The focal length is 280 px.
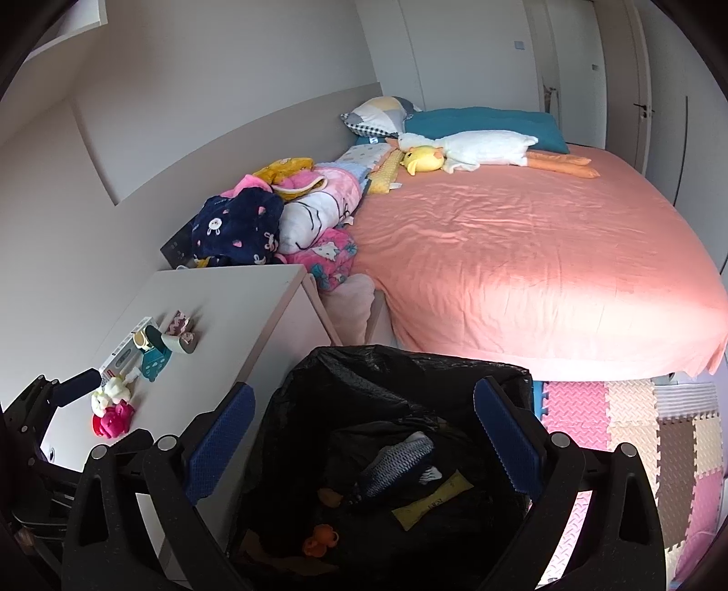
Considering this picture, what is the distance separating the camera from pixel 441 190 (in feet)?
3.513

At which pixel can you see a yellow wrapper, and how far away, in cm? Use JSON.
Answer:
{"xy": [429, 500], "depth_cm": 36.7}

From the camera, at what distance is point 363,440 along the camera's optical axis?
47.8 centimetres

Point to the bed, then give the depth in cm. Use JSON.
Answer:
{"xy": [523, 255], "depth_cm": 71.5}

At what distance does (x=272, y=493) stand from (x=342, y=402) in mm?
191

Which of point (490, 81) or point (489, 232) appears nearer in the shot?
point (489, 232)

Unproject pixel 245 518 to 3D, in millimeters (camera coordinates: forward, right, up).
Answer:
(255, -152, -272)

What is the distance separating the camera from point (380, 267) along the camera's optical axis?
2.621ft

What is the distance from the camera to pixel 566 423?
2.400 feet

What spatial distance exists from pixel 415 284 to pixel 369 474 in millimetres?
514

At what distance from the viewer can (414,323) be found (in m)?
0.837

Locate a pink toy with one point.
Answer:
(114, 418)

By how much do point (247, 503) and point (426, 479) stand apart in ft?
0.927

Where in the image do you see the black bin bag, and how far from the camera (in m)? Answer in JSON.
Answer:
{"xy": [409, 363], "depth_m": 0.355}

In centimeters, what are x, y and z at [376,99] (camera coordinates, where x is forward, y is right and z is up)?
(153.1, 8.4, 141.7)

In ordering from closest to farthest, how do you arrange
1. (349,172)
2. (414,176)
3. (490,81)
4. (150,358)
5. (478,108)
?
(150,358), (349,172), (414,176), (478,108), (490,81)

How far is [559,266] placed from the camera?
0.653m

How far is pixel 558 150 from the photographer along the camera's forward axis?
44.85 inches

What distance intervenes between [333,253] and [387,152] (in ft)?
3.100

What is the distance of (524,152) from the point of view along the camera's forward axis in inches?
42.65

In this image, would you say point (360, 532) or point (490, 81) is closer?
point (360, 532)
